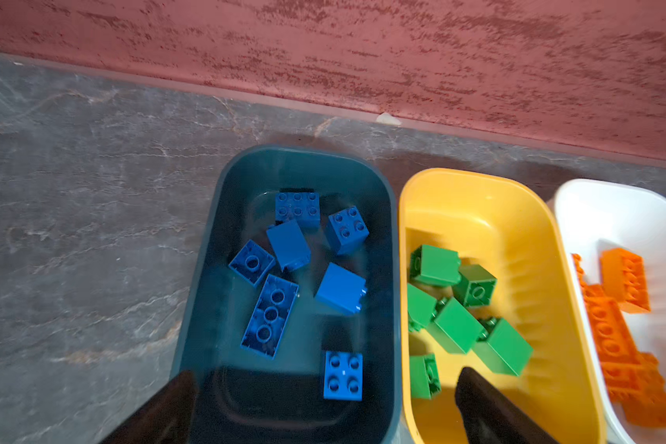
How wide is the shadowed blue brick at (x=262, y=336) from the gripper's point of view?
about 3.2 cm
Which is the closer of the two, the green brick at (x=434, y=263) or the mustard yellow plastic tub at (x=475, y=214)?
the green brick
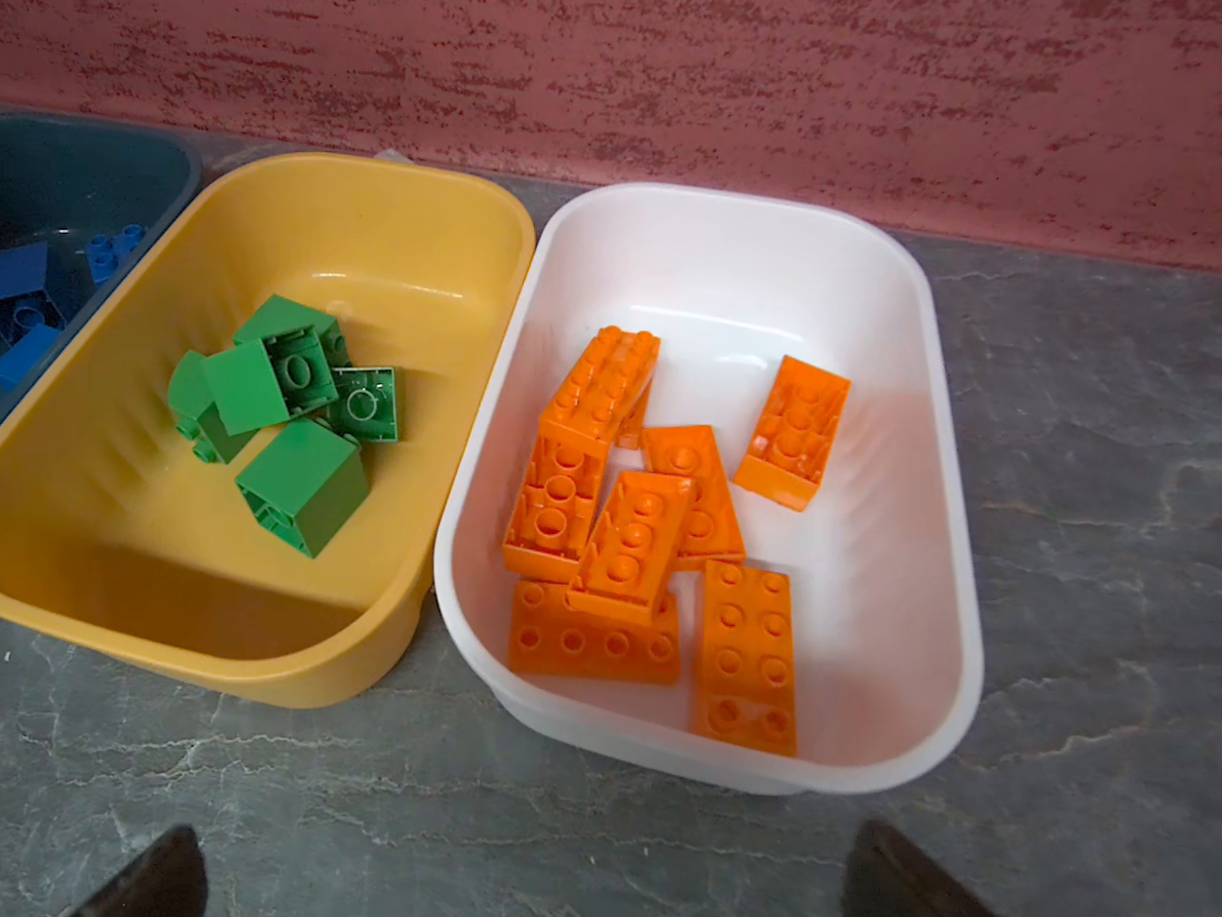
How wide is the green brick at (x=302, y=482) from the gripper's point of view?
about 4.2 cm
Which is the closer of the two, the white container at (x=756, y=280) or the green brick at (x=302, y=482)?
the green brick
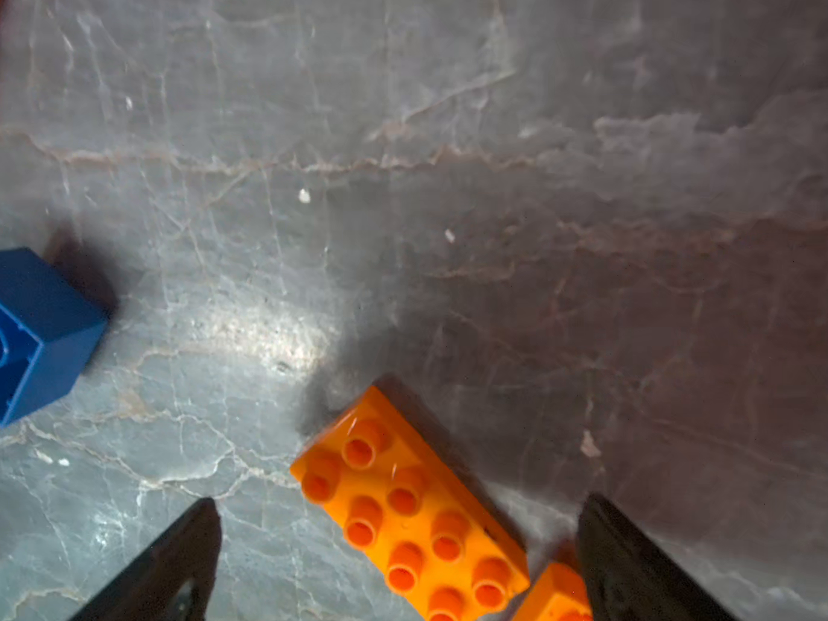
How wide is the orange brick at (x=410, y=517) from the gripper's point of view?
about 3.3 cm
